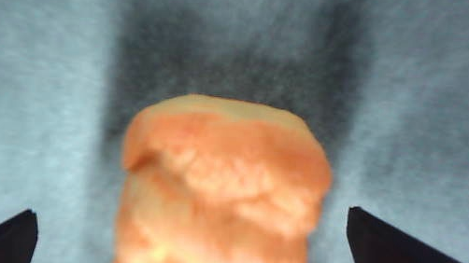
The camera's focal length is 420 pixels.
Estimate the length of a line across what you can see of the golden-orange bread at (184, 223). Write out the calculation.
Physical size ≈ 5.5 cm
Edges: (115, 216), (308, 236)
Size in the image = √((308 − 115)² + (236 − 216)²) = 194 px
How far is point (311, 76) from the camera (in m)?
0.130
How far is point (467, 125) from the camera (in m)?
0.127
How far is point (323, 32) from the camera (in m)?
0.126
